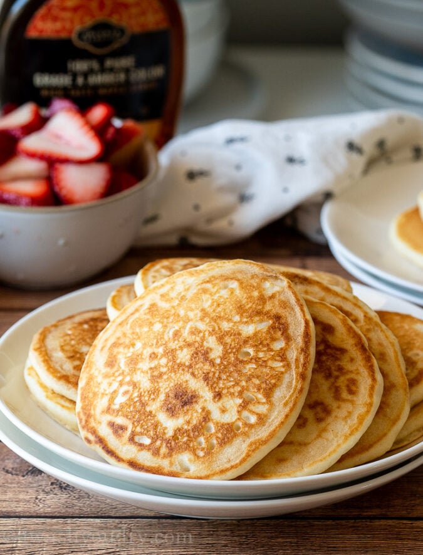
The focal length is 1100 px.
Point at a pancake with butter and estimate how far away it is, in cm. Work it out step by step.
Position in the image: (198, 373)
Edges: (91, 446), (304, 301)
Size in pixels = √((304 − 91)² + (446 − 301)²) = 258 px
Actual size ≈ 10.7 cm
Distance from the camera = focal length × actual size ÷ size in pixels = 1100 × 10.7 ÷ 258 = 45.6 cm
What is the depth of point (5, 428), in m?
0.476
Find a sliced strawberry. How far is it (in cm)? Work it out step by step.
Position in the image: (63, 140)
Edges: (17, 143), (98, 137)
Size in pixels = √((98 − 17)² + (143 − 137)²) = 81 px
Actual size ≈ 4.5 cm
Distance from the camera = focal length × actual size ÷ size in pixels = 1100 × 4.5 ÷ 81 = 61.1 cm
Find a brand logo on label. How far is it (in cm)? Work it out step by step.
Position in the image: (100, 36)
Edges: (72, 39), (129, 34)
Size in pixels = √((129 − 72)² + (39 − 34)²) = 57 px
Actual size ≈ 3.6 cm
Distance from the camera = focal length × actual size ÷ size in pixels = 1100 × 3.6 ÷ 57 = 69.5 cm
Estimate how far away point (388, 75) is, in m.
0.783
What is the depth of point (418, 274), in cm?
61.7
